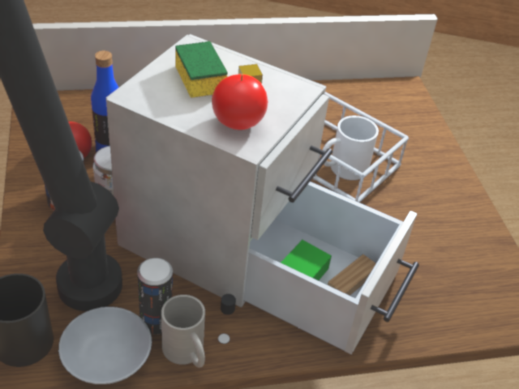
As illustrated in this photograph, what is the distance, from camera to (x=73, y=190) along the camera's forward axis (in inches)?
41.15

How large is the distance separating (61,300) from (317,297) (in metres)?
0.43

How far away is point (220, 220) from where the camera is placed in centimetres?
111.5

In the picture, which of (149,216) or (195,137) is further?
(149,216)

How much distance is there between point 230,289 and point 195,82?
1.165 ft

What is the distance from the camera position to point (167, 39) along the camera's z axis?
1.59 meters

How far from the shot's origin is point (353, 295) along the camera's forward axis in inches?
49.35

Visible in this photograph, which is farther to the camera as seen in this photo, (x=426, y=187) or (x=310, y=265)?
(x=426, y=187)

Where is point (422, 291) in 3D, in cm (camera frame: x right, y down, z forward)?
(29.0, 17.2, 128.5)

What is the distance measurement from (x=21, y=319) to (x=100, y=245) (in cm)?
16.7

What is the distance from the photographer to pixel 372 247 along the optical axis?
1.28 m

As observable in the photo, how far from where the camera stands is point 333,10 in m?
3.77

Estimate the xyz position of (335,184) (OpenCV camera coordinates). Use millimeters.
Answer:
(150, -20, 1438)

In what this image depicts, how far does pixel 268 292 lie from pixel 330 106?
0.61 metres

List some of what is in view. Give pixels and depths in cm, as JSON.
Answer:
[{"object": "mug", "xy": [351, 147], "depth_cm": 142.7}, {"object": "cap", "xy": [228, 304], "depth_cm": 119.7}]

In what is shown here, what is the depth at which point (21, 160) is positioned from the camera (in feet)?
4.74

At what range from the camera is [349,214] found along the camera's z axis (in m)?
1.27

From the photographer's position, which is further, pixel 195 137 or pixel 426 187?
pixel 426 187
